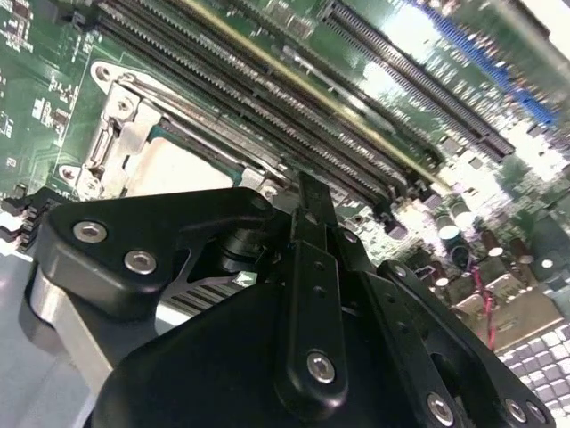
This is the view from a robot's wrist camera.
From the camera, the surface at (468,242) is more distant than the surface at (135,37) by 4.5 cm.
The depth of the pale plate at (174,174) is 15.6 cm.
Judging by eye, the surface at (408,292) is 10.8 cm from the camera.
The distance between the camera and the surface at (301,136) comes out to 14.8 cm.
